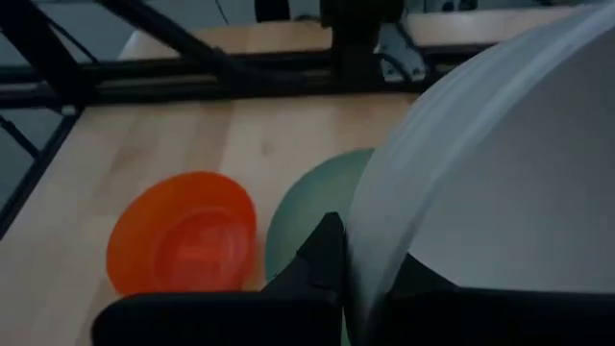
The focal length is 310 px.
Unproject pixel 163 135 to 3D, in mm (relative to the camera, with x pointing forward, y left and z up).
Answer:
(383, 180, 47)

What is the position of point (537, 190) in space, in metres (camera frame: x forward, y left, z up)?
(0.122, -0.091, -0.007)

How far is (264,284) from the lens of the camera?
265 millimetres

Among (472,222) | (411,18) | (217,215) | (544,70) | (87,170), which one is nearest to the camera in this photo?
(544,70)

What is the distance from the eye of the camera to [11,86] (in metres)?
0.44

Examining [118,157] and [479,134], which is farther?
[118,157]

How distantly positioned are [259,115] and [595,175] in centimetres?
33.3

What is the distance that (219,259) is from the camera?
0.28 metres

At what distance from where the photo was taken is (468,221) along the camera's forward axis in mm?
123

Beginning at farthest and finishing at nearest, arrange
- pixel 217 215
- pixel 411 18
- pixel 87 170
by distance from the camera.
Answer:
1. pixel 411 18
2. pixel 87 170
3. pixel 217 215

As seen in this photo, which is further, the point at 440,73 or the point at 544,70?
the point at 440,73

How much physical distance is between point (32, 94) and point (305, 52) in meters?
0.38

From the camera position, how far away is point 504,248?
129 mm

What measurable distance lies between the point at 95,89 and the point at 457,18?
541 millimetres

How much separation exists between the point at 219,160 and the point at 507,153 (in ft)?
0.97

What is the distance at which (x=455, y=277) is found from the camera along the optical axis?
0.413 ft

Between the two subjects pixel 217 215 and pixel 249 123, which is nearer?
pixel 217 215

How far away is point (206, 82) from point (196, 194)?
0.19m

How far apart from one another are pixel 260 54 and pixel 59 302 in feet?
1.18

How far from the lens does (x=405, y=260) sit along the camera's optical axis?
69mm

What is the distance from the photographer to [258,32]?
0.51 meters

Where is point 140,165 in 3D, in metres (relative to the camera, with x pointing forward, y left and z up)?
(0.357, 0.194, 0.010)

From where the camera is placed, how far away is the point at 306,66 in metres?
0.42
